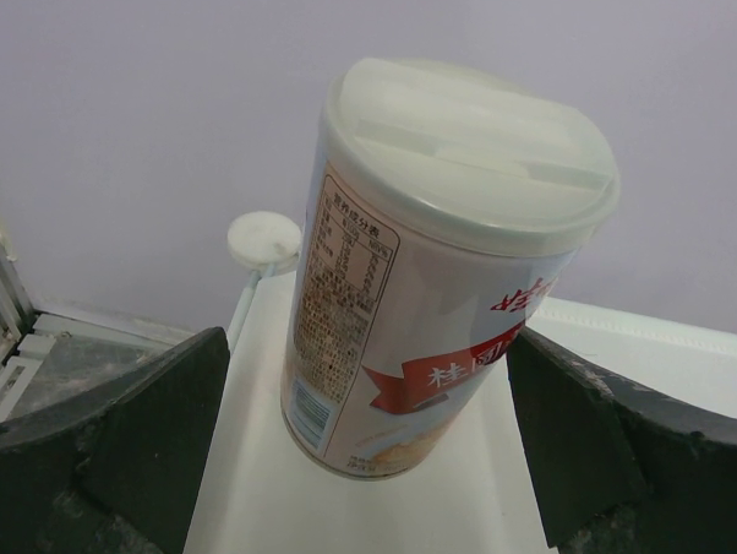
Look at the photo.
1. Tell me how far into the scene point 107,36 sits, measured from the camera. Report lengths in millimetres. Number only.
317
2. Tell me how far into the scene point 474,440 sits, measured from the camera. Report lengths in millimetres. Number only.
184
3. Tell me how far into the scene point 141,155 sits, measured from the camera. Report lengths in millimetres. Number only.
381
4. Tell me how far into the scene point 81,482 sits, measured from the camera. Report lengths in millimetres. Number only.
74
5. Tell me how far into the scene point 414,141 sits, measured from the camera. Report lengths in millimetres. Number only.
90
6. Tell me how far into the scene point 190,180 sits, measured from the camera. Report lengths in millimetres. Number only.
393
